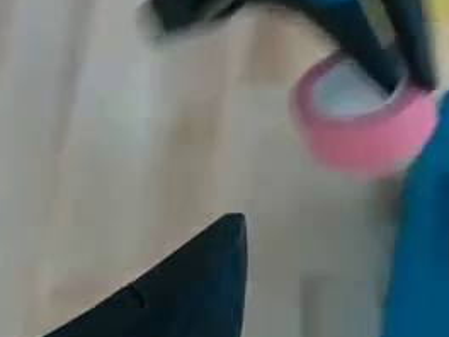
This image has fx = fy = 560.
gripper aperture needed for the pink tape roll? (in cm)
3.6 cm

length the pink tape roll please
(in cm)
6.0 cm

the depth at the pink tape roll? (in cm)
21.7 cm

